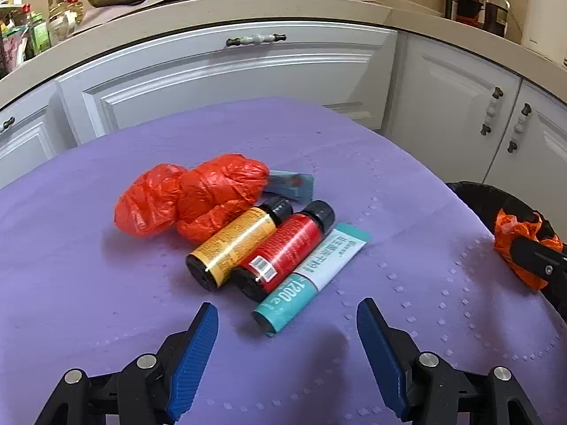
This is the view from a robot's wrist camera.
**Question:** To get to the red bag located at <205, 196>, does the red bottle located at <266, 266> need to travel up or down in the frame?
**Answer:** up

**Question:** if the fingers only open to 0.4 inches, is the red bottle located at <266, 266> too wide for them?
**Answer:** yes

